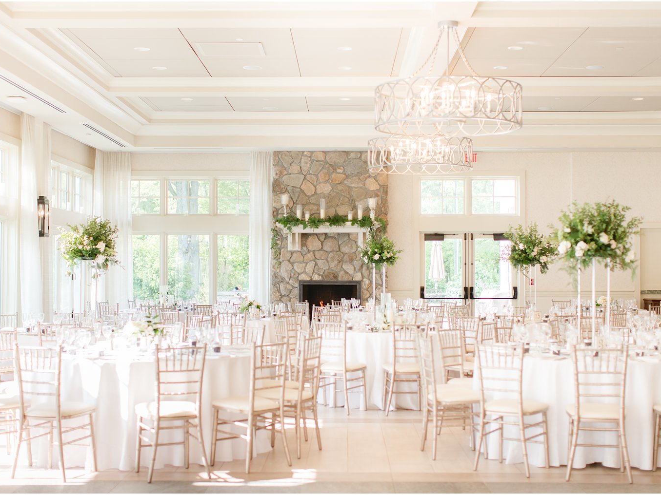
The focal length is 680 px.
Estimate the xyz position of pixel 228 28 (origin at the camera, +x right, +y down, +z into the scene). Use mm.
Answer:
(-1209, -2600, 8082)

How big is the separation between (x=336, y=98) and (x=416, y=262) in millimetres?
4300

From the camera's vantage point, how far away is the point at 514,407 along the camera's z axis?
5.40m

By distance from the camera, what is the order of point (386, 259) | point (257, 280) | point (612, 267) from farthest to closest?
point (257, 280) > point (386, 259) > point (612, 267)

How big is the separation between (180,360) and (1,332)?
3.46 meters

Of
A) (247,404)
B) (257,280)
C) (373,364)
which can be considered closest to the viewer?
(247,404)

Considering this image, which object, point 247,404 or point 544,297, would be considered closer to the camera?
point 247,404

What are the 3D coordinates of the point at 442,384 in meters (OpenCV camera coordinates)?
(1.04, 1.27, 6.32)

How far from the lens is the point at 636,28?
816 cm

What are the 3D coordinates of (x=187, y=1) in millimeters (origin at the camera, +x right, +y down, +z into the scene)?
(-1467, -2522, 6973)

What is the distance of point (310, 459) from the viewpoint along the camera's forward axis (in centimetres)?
575

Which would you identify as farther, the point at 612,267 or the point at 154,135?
the point at 154,135

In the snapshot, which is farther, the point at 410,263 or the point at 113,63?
the point at 410,263

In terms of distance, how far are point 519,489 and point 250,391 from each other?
2145mm

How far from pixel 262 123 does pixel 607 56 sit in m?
6.48

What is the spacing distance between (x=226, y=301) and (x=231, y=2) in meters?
6.54

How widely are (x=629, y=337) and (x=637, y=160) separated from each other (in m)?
8.64

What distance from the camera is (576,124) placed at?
525 inches

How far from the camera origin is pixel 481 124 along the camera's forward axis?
607 cm

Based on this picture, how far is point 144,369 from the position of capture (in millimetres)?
5474

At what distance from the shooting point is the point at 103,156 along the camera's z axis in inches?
560

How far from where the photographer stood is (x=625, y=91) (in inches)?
423

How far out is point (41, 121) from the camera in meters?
11.1
